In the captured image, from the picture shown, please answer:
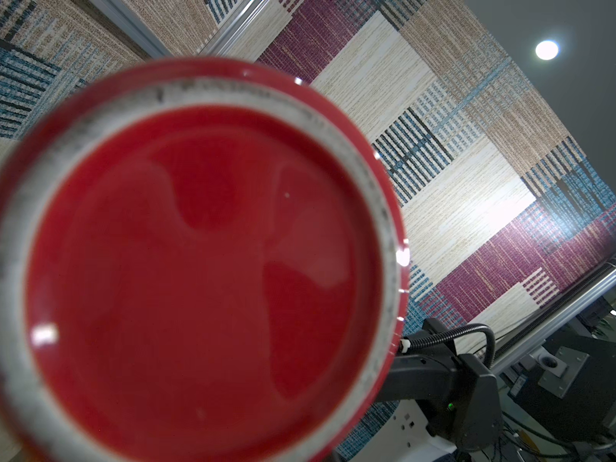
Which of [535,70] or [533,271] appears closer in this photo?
[535,70]

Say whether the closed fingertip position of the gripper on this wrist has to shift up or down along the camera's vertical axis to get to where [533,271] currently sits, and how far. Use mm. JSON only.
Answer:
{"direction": "down", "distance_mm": 45}

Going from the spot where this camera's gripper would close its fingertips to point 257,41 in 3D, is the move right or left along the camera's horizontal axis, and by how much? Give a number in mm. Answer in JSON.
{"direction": "left", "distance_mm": 110}

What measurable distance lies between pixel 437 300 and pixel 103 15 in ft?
2.901

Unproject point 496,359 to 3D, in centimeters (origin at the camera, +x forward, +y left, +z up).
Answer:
(73.7, -47.9, -30.8)

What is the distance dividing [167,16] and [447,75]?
609 mm

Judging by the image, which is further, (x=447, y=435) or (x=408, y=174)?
(x=408, y=174)

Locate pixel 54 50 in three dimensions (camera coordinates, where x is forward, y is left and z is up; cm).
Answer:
(34.0, 37.9, 25.4)

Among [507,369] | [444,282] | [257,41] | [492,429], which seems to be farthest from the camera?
[507,369]

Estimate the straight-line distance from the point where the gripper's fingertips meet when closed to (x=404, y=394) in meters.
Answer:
0.270

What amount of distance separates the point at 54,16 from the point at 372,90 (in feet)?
1.933

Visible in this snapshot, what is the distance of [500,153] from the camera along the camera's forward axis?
66.1 cm

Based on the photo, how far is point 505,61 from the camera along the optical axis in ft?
2.054

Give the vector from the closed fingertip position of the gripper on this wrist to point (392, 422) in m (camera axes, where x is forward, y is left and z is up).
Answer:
(0.277, -0.123, -0.193)

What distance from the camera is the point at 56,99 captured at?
1.284ft

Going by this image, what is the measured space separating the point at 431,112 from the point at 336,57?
25.2 cm

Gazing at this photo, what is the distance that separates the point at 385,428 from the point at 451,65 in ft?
2.270

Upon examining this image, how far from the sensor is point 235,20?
0.583m

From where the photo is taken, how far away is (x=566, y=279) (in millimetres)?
731

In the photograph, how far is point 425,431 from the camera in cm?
33.6

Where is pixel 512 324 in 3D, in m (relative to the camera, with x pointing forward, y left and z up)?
(0.744, -0.525, -0.226)

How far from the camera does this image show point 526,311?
0.740 metres

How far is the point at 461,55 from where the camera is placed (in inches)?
24.41

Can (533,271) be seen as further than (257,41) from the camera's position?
Yes

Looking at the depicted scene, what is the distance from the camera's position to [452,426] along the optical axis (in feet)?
1.053

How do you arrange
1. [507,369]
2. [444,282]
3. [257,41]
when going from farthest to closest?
[507,369]
[444,282]
[257,41]

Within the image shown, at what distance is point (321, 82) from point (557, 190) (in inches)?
24.06
